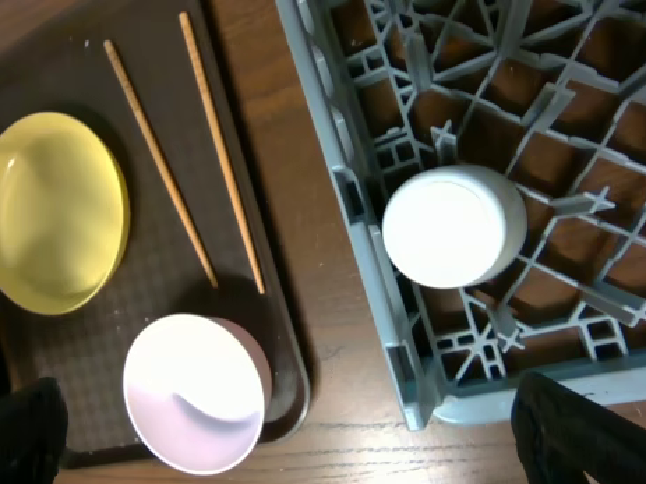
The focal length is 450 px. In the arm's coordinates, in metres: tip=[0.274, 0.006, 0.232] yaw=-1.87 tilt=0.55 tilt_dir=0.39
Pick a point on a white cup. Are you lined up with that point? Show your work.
White cup: at (451, 228)
Where the gripper would land: (383, 314)
Gap right in the image ~ 0.031 m
Gap up in the image ~ 0.043 m
Image right, in the arm's axes = (cos(yaw), sin(yaw)) = (cos(-1.87), sin(-1.87)) = (-0.295, -0.956)
Image up, in the arm's axes = (-sin(yaw), cos(yaw)) = (0.956, -0.295)
Move = gap right * image right + gap up * image up = 0.031 * (-0.295, -0.956) + 0.043 * (0.956, -0.295) = (0.032, -0.042) m
Goal = tip + move = (0.274, 0.006) + (0.032, -0.042) = (0.306, -0.036) m
Length of the move = sqrt(0.032**2 + (-0.042)**2) = 0.053 m
Lined up (within 0.02 m)? 0.053 >= 0.02, so no
